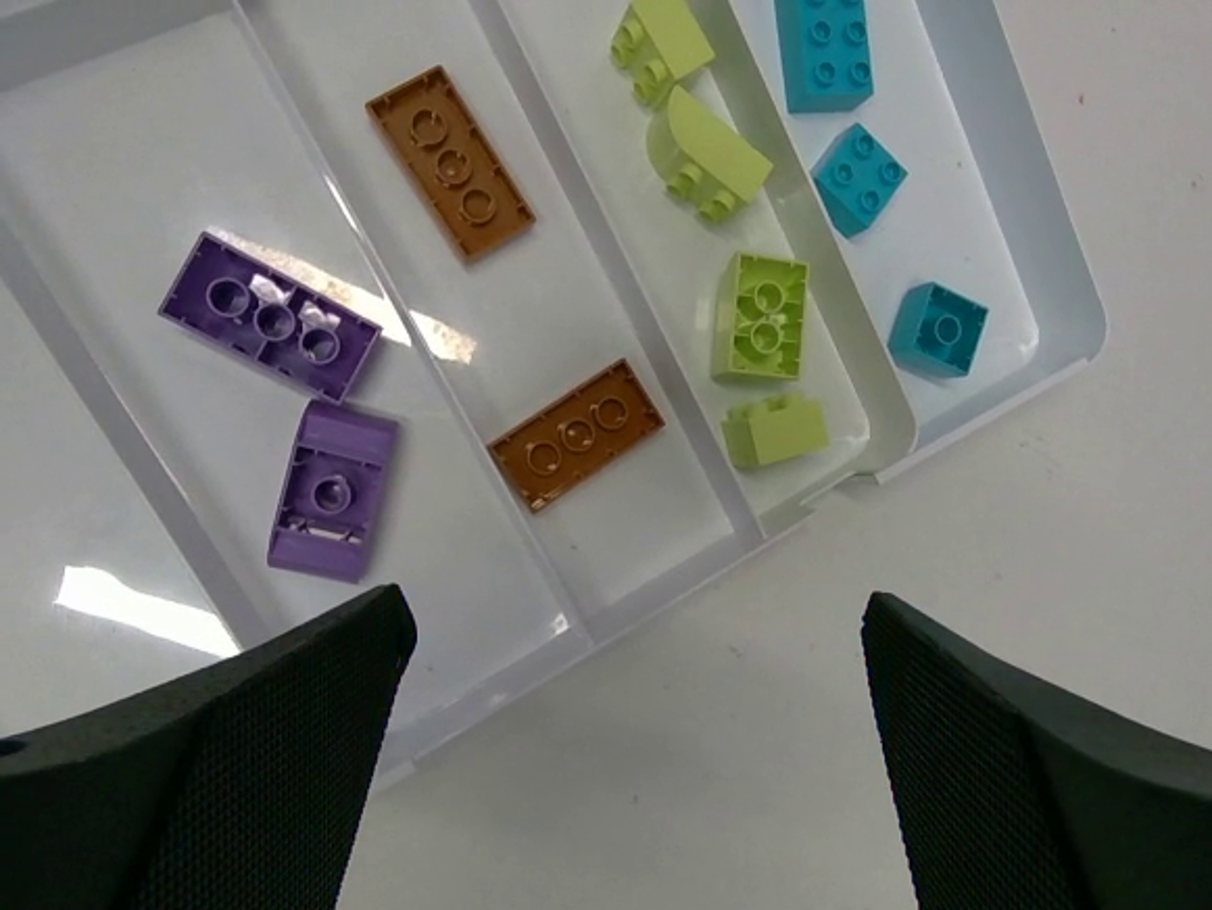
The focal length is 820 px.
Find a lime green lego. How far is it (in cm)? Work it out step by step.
Location: (712, 168)
Endpoints: (653, 118), (747, 201)
Apparent size = sqrt((747 - 653)^2 + (201 - 118)^2) = 125 px
Physical size ≈ 4.8 cm
Depth = focal length * physical size / apparent size = 820 * 4.8 / 125 = 31.5 cm
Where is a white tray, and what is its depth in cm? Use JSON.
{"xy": [163, 120], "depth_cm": 28.2}
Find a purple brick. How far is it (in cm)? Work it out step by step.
Location: (253, 312)
Endpoints: (249, 360), (292, 279)
Apparent size = sqrt((292 - 249)^2 + (360 - 279)^2) = 92 px
Physical size ≈ 3.2 cm
Depth = focal length * physical size / apparent size = 820 * 3.2 / 92 = 28.5 cm
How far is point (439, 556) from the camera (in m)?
0.32
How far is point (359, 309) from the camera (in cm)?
30.4
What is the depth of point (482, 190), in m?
0.30
